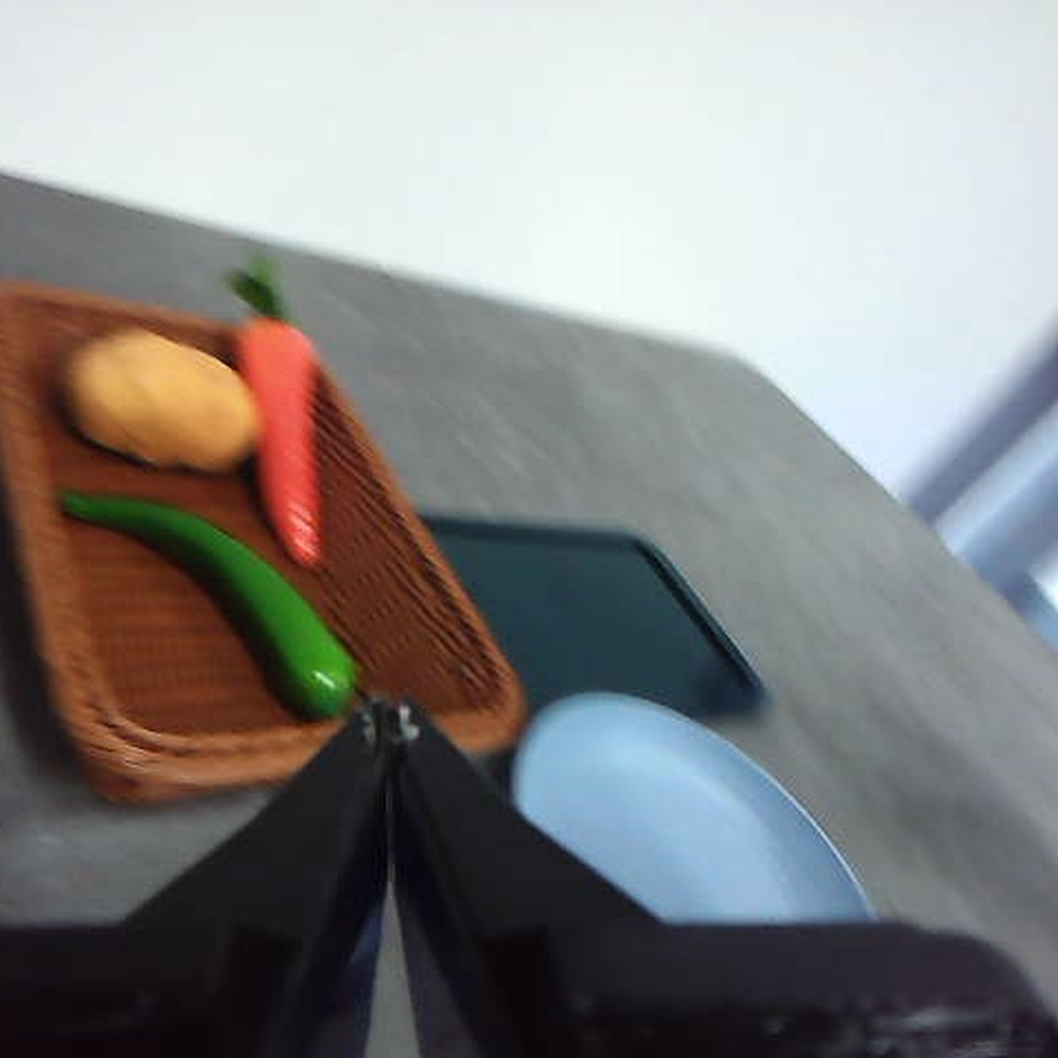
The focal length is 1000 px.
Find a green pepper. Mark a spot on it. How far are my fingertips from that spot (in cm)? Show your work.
Where the fingertips would meet: at (388, 732), depth ~ 13.3 cm
Green pepper: at (230, 587), depth ~ 43.8 cm
Ahead = object depth - fingertip depth = 43.8 - 13.3 = 30.5 cm
Right of the fingertips ~ -6.9 cm
Down from the fingertips ~ -0.2 cm
Distance = sqrt(ahead**2 + right**2 + down**2) = sqrt(30.5**2 + (-6.9)**2 + (-0.2)**2) = 31.3 cm
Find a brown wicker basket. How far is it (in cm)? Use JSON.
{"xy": [142, 629], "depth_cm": 42.3}
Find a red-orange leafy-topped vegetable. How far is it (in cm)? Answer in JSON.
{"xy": [281, 433], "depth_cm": 51.6}
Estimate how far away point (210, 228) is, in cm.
80.2
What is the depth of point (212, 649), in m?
0.434
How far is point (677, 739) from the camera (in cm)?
52.6
